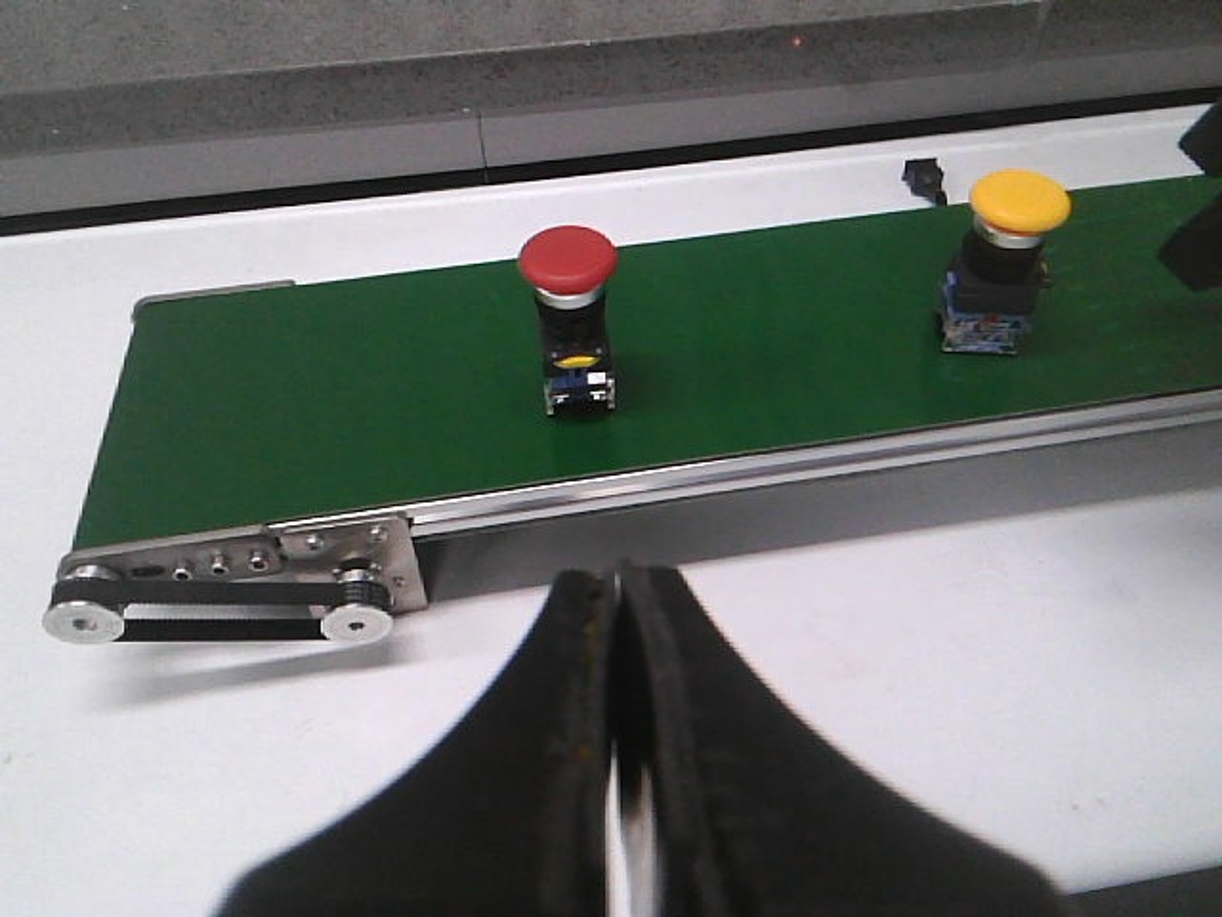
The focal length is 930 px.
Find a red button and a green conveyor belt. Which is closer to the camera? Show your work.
Red button: at (566, 258), depth ~ 34.4 cm
Green conveyor belt: at (291, 402), depth ~ 41.3 cm
Comparison: 34.4 < 41.3
Closer to the camera: red button
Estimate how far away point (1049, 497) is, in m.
0.45
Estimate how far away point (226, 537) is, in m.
0.36
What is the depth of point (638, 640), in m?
0.10
